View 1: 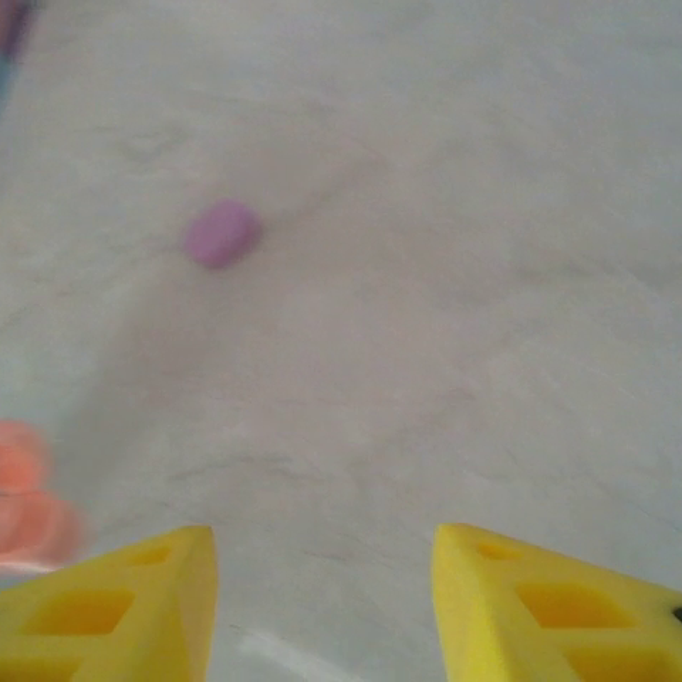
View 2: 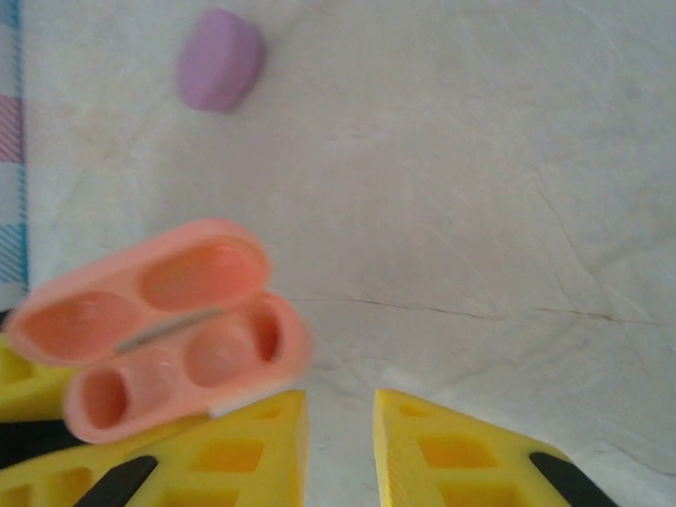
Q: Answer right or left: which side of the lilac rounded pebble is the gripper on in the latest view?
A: right
